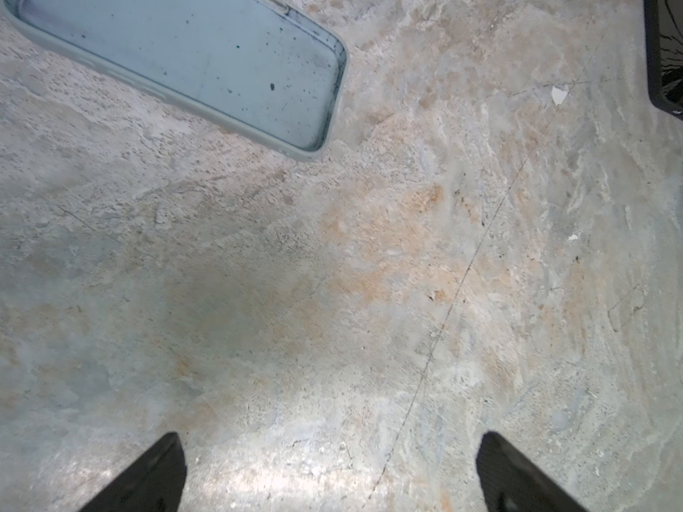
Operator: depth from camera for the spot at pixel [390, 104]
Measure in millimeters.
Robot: 209 mm
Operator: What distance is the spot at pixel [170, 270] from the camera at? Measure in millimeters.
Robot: 148 mm
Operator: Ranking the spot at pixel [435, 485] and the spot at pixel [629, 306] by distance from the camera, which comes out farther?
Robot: the spot at pixel [629, 306]
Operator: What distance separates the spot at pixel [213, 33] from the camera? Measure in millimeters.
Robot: 169 mm
